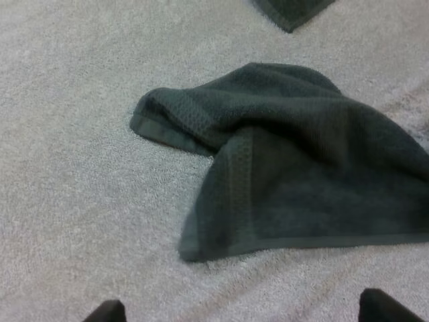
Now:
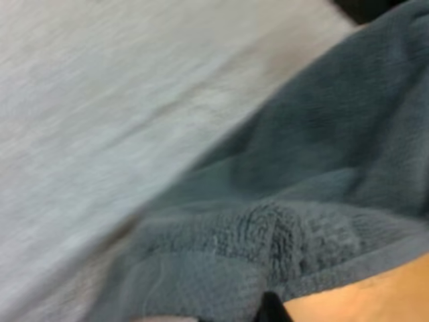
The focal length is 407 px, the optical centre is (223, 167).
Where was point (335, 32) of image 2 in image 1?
out of view
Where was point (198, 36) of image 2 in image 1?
[380, 62]
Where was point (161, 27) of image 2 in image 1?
[344, 56]
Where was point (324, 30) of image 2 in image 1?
out of view
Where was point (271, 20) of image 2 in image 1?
out of view
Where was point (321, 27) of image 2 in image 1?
out of view
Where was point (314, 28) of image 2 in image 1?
out of view
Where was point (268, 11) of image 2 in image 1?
out of view
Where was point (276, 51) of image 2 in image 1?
out of view
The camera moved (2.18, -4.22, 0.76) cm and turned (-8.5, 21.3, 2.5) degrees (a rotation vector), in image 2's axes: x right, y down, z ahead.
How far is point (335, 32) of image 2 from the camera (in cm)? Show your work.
Same point in image 1: out of view, so can't triangulate
Depth ~ 57.7 cm
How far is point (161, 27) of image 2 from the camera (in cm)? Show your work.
Same point in image 1: (344, 56)
Lens distortion: small
With the camera's turn undone = (344, 56) rotated by (8.5, -21.3, -2.5) degrees = (185, -9)
Shift in y = -9 - 27 = -36 px
Pixels from centre = -9 - 167 = -176 px
Depth = (focal length * move down - pixels from centre * move ahead) / shift = (407 * (-4.22) - (-176) * 0.76) / (-36) = (-1717.54 - (-133.76)) / (-36) = -1583.78 / (-36) = 44.0 cm
